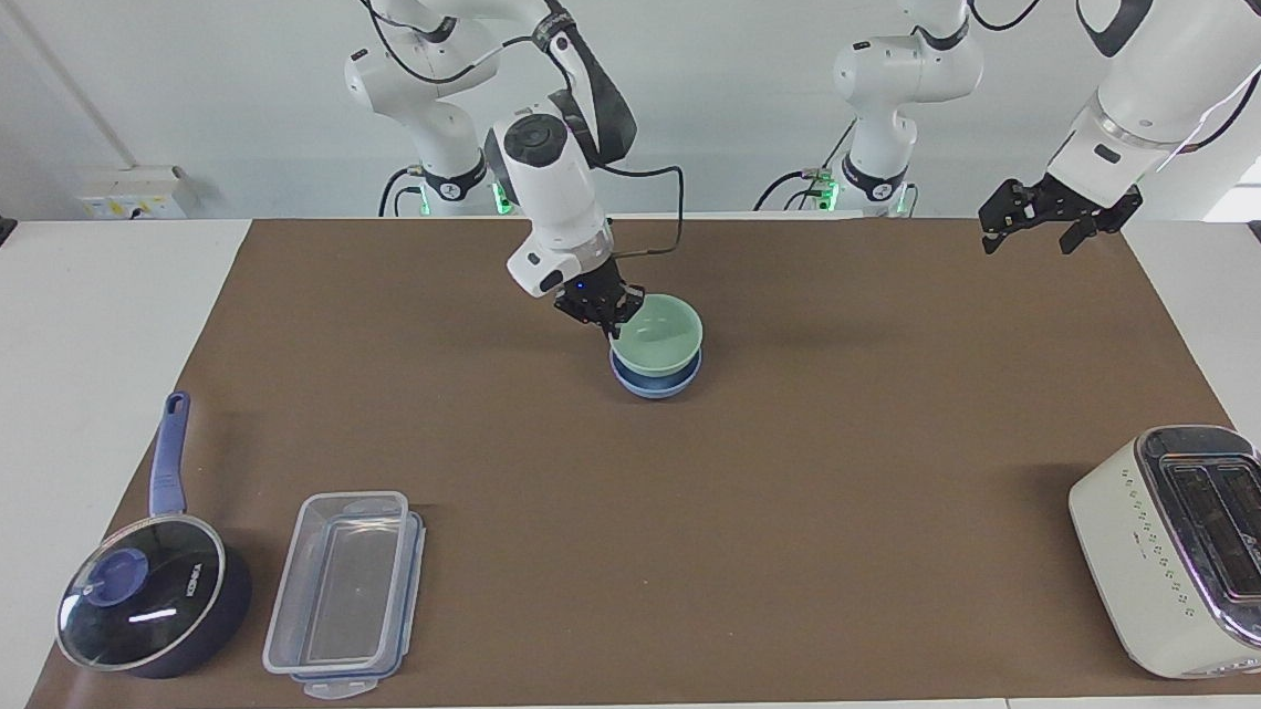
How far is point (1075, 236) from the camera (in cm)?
76.2
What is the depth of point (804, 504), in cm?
93.0
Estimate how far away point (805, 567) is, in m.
0.880
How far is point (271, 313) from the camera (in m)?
1.103
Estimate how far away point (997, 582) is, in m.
0.871
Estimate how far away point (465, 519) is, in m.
0.907
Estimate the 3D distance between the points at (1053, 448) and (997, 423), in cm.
8.3
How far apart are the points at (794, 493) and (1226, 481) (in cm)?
49.5
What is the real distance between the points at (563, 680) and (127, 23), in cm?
174.1
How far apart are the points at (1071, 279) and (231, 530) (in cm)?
135.7
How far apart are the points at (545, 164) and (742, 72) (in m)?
1.164
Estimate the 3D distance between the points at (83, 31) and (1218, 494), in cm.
227.5
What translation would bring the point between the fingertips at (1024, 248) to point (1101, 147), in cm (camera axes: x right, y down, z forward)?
-3.8, -5.8, -19.6
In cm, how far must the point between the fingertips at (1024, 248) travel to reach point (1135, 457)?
28.1
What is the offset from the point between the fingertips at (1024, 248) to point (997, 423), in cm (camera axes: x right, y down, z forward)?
7.7, 22.6, 22.4
